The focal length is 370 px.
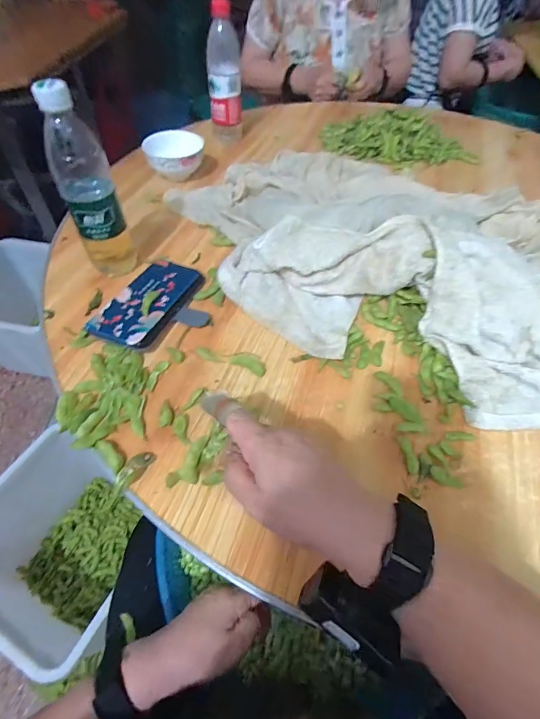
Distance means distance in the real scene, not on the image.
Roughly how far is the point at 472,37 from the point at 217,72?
39.08 inches

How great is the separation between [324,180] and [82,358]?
0.49 m

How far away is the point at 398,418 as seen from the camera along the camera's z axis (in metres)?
0.41

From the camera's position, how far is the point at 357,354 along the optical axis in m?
0.46

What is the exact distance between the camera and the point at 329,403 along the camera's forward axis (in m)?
0.42

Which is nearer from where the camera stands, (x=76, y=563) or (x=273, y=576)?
(x=273, y=576)

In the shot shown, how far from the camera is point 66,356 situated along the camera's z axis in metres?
0.45

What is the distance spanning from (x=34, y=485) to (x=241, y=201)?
772 mm

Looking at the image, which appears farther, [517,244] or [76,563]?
[76,563]

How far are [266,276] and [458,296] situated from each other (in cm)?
24.9

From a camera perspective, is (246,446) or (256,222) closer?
(246,446)

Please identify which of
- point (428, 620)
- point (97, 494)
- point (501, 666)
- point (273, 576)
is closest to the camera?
point (501, 666)

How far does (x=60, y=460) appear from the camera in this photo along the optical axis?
886 millimetres

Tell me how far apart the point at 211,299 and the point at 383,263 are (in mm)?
240

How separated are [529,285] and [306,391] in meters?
0.30

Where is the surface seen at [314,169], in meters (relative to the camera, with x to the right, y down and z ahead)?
(0.078, -0.335, 0.647)

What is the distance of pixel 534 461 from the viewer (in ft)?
1.28

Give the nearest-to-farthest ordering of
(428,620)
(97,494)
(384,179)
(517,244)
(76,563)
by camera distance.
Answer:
1. (428,620)
2. (517,244)
3. (384,179)
4. (76,563)
5. (97,494)

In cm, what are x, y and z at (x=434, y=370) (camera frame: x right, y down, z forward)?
(19.9, 1.3, 44.4)

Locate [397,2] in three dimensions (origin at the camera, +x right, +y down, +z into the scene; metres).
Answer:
(0.347, -0.970, 0.997)

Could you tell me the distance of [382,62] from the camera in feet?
3.56

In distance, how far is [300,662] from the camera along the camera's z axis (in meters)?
0.44

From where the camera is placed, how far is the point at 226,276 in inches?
20.54
